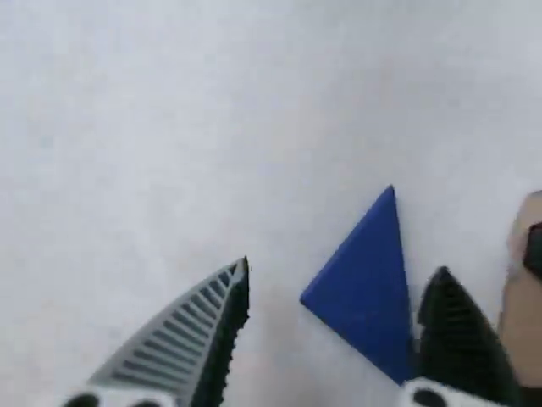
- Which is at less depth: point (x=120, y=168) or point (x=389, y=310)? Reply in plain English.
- Measured from the camera, the closer of point (x=120, y=168) and point (x=389, y=310) is point (x=389, y=310).
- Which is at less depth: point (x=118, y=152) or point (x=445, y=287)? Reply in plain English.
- Measured from the camera, the closer of point (x=118, y=152) and point (x=445, y=287) is point (x=445, y=287).
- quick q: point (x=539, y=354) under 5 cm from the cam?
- no
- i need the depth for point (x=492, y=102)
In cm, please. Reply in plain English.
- The depth at point (x=492, y=102) is 12.5 cm.
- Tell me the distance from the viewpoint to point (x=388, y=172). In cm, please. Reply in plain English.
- Point (x=388, y=172) sits 12.9 cm from the camera.
